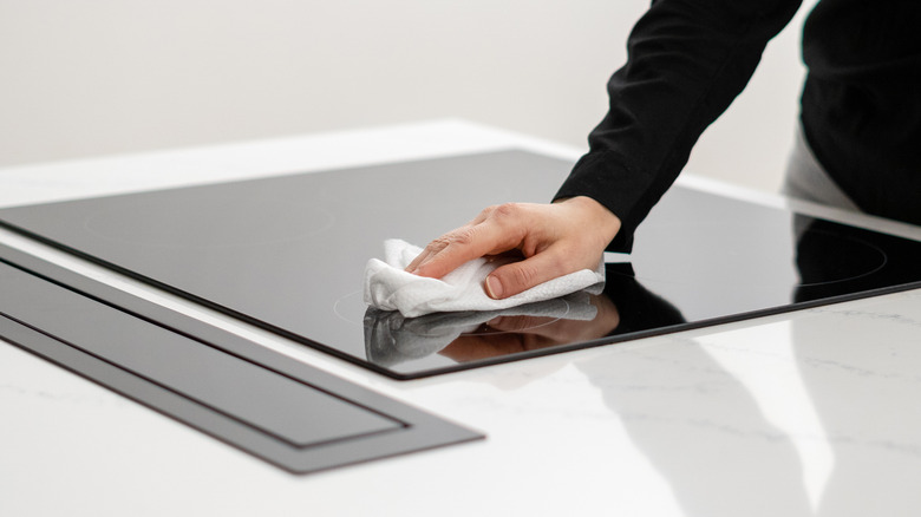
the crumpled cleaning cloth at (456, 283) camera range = 1.3 m
